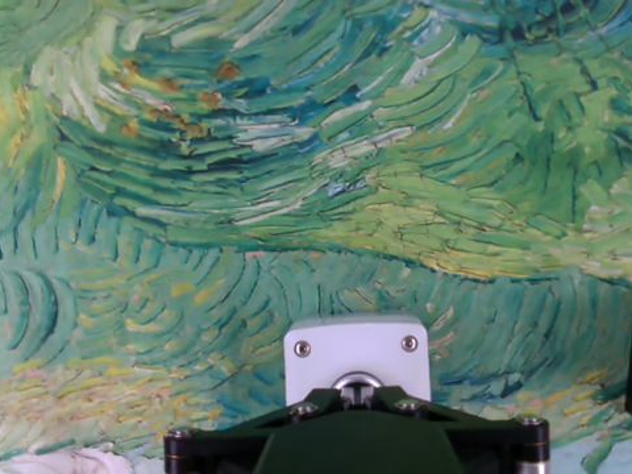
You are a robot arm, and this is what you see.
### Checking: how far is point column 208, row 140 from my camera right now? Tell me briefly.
The camera sees point column 208, row 140 at a depth of 36.7 centimetres.

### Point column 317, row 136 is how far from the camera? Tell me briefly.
Point column 317, row 136 is at a depth of 36.2 centimetres.

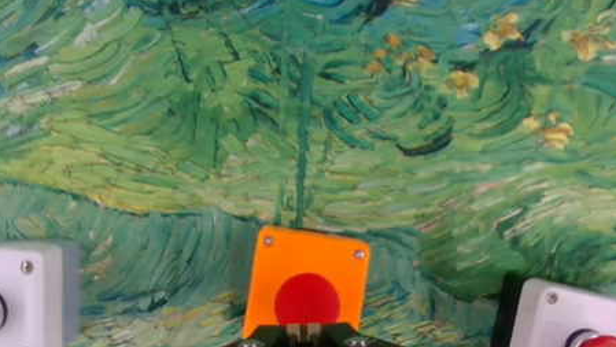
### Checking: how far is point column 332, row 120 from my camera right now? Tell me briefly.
The camera sees point column 332, row 120 at a depth of 45.5 centimetres.

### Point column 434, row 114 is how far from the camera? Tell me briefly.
Point column 434, row 114 is at a depth of 45.9 centimetres.

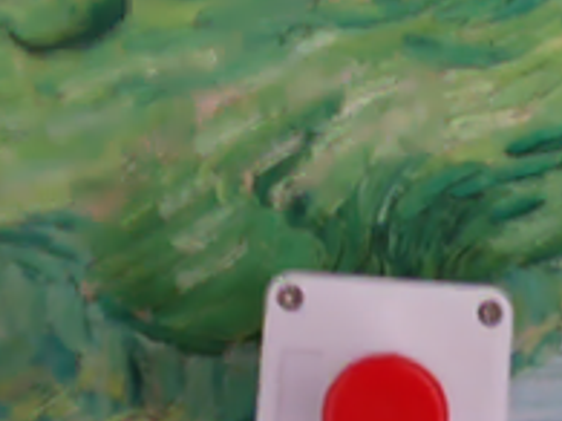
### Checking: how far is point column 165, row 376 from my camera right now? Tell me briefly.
The camera sees point column 165, row 376 at a depth of 44.7 centimetres.

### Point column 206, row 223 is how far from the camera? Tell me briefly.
Point column 206, row 223 is at a depth of 44.7 centimetres.

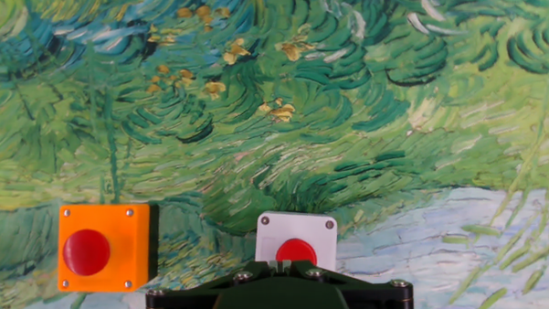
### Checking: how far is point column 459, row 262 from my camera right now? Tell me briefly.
The camera sees point column 459, row 262 at a depth of 42.3 centimetres.

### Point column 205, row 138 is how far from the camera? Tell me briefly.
Point column 205, row 138 is at a depth of 44.8 centimetres.

